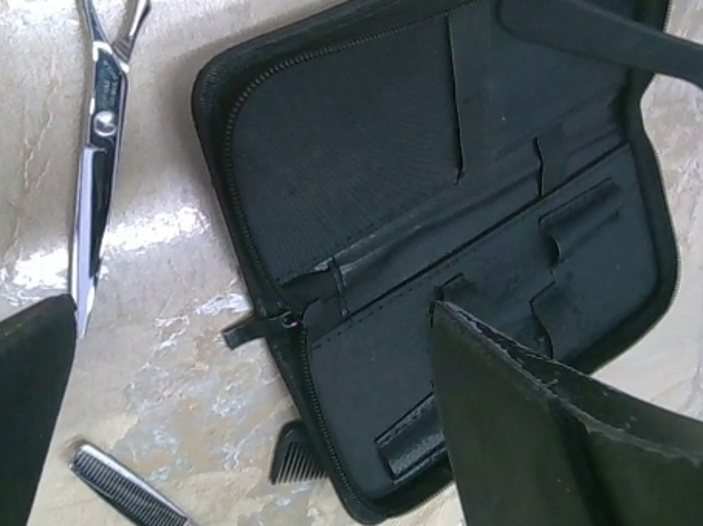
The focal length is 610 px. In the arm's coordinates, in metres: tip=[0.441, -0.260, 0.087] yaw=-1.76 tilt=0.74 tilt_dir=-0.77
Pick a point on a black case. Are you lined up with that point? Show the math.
Black case: pixel (432, 140)
Where the gripper would land if lowered vertically: (164, 237)
Error right in the picture ≈ 0.107 m
Error up in the picture ≈ 0.030 m
Picture right, in the arm's axes = (cos(yaw), sin(yaw)) = (cos(-1.76), sin(-1.76)) = (-0.188, -0.982)
Picture up, in the arm's axes = (-sin(yaw), cos(yaw)) = (0.982, -0.188)
Move = error right · picture right + error up · picture up = 0.107 · (-0.188, -0.982) + 0.030 · (0.982, -0.188) = (0.009, -0.111) m
Target = tip + move = (0.441, -0.260) + (0.009, -0.111) = (0.450, -0.371) m
Distance to move = √(0.009² + (-0.111)²) = 0.111 m
Lined up (within 0.02 m)? 0.111 ≥ 0.02, so no
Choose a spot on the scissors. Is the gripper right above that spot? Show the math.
Scissors: pixel (112, 54)
Where the gripper would land if lowered vertically: (164, 237)
Error right in the picture ≈ -0.017 m
Error up in the picture ≈ 0.061 m
Picture right, in the arm's axes = (cos(yaw), sin(yaw)) = (cos(-1.76), sin(-1.76)) = (-0.188, -0.982)
Picture up, in the arm's axes = (-sin(yaw), cos(yaw)) = (0.982, -0.188)
Move = error right · picture right + error up · picture up = -0.017 · (-0.188, -0.982) + 0.061 · (0.982, -0.188) = (0.063, 0.005) m
Target = tip + move = (0.441, -0.260) + (0.063, 0.005) = (0.504, -0.255) m
Distance to move = √(0.063² + 0.005²) = 0.063 m
Lined up (within 0.02 m)? 0.063 ≥ 0.02, so no
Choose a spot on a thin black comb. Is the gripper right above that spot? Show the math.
Thin black comb: pixel (294, 461)
Where the gripper would land if lowered vertically: (164, 237)
Error right in the picture ≈ 0.056 m
Error up in the picture ≈ -0.109 m
Picture right, in the arm's axes = (cos(yaw), sin(yaw)) = (cos(-1.76), sin(-1.76)) = (-0.188, -0.982)
Picture up, in the arm's axes = (-sin(yaw), cos(yaw)) = (0.982, -0.188)
Move = error right · picture right + error up · picture up = 0.056 · (-0.188, -0.982) + (-0.109) · (0.982, -0.188) = (-0.118, -0.035) m
Target = tip + move = (0.441, -0.260) + (-0.118, -0.035) = (0.323, -0.295) m
Distance to move = √((-0.118)² + (-0.035)²) = 0.123 m
Lined up (within 0.02 m)? 0.123 ≥ 0.02, so no
